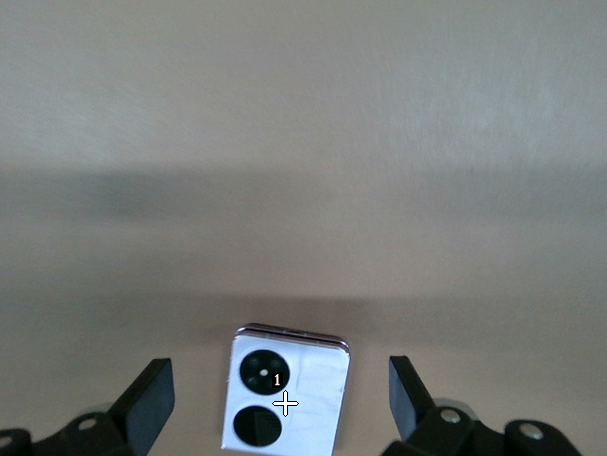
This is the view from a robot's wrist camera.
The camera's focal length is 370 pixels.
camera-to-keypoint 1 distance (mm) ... 226
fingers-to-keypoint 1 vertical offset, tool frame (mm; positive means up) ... -55
